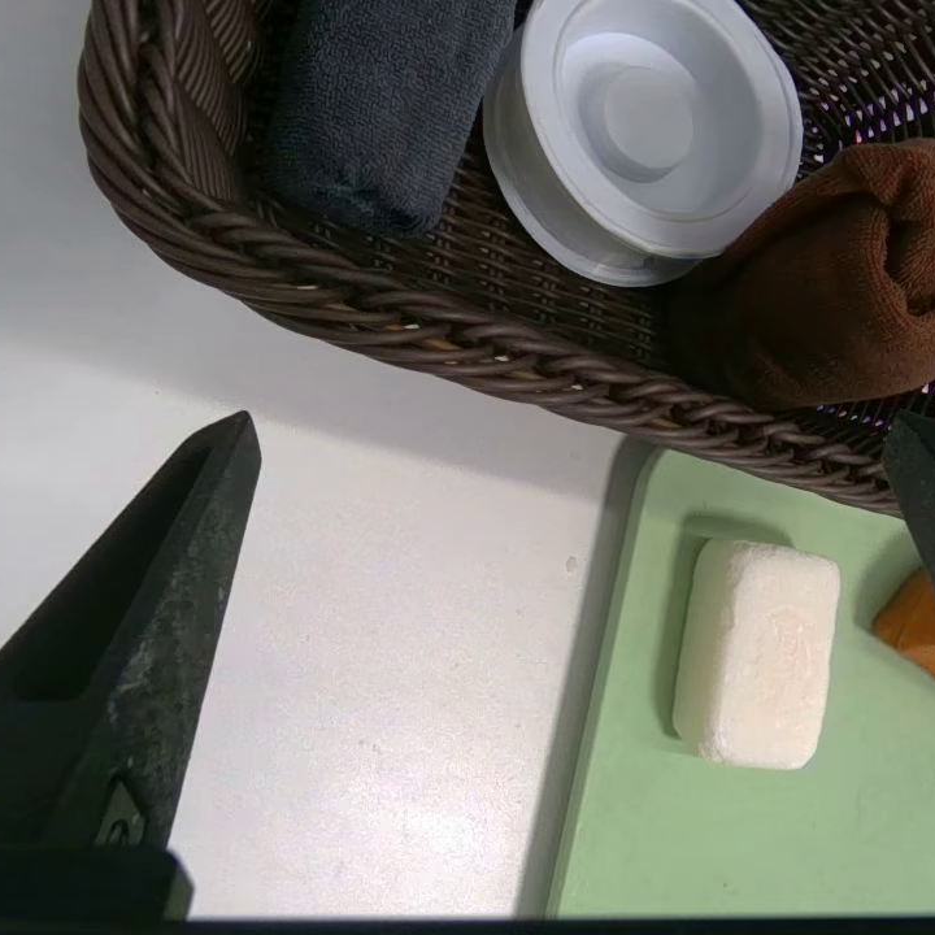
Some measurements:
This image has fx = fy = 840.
> Which object has the greater depth, the brown basket near 456,307 or the grey towel? Reply in plain English.
Given the brown basket near 456,307 and the grey towel, the farther one from the lens is the grey towel.
> Planning a pinch grasp: is the white soap-like bar narrower than the 4 inches finger gap? Write 1 for yes and 0 for no.
1
> Using depth, how far is the white soap-like bar near 749,703 from the brown basket near 456,307? (Unit: inches) No need to be exact. Reply in plain English.
The distance from the white soap-like bar near 749,703 to the brown basket near 456,307 is 8 inches.
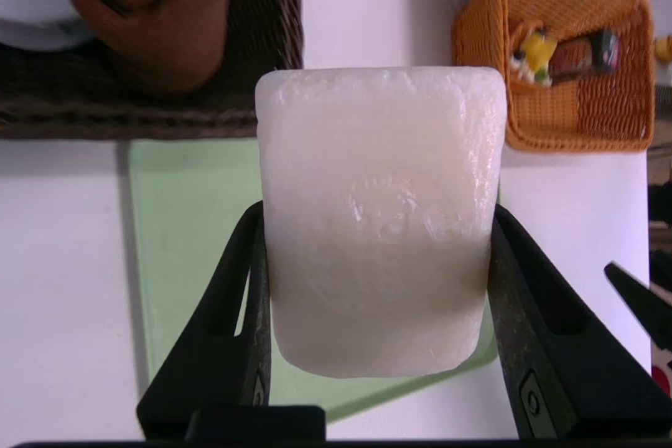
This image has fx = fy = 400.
> Which object has the greater depth, the white soap bar or the dark basket? Reply in plain English.
Given the white soap bar and the dark basket, the farther one from the lens is the dark basket.
> Planning a pinch grasp: is the white soap bar narrower than the 5 inches finger gap? Write 1 for yes and 0 for no.
1
> Using depth, how far is the dark basket near 56,84 from the white soap bar near 379,135? (Unit: inches) No need to be exact. Reply in plain English.
The distance from the dark basket near 56,84 to the white soap bar near 379,135 is 10 inches.
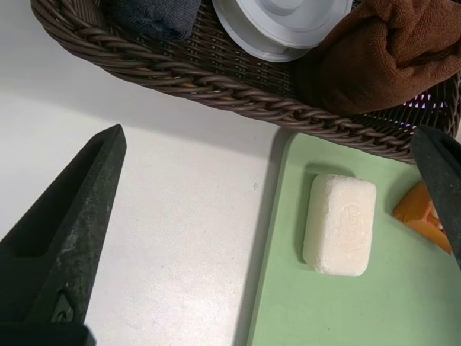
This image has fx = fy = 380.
> Which object has the greater depth, the brown basket near 199,69 or the white soap-like bar? Reply in plain English.
Given the brown basket near 199,69 and the white soap-like bar, the farther one from the lens is the white soap-like bar.
> Using depth, how far is the white soap-like bar near 342,195 from the brown basket near 199,69? (Unit: inches) No need to be exact. Reply in plain English.
The distance from the white soap-like bar near 342,195 to the brown basket near 199,69 is 7 inches.
